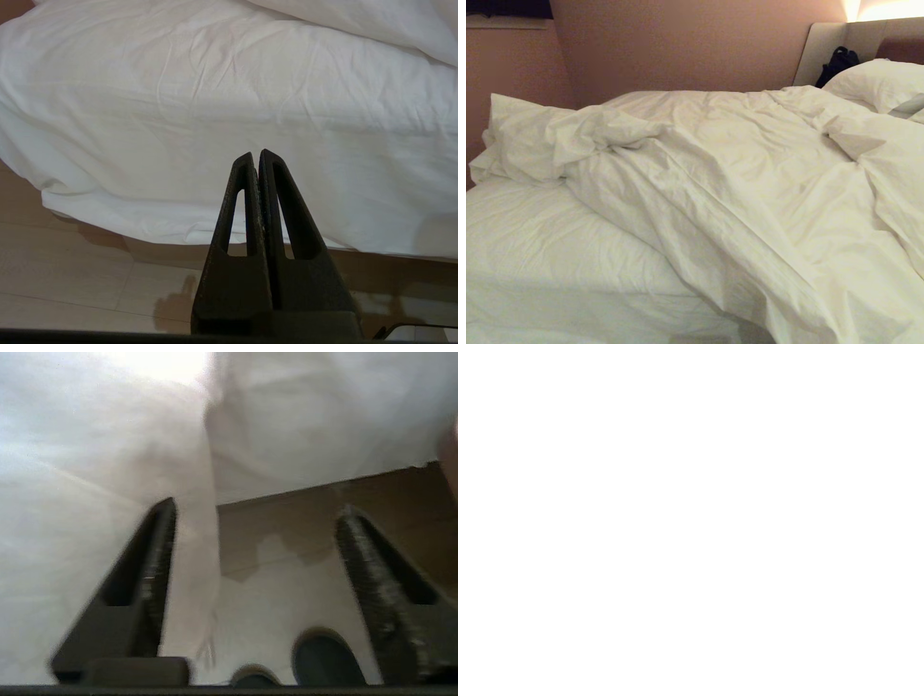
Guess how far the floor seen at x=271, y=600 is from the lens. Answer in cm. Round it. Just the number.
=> 65
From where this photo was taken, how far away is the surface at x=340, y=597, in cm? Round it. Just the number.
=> 64
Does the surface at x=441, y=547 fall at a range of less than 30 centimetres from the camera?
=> No.
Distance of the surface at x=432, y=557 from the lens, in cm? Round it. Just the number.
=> 63
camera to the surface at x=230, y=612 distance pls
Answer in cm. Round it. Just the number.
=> 65
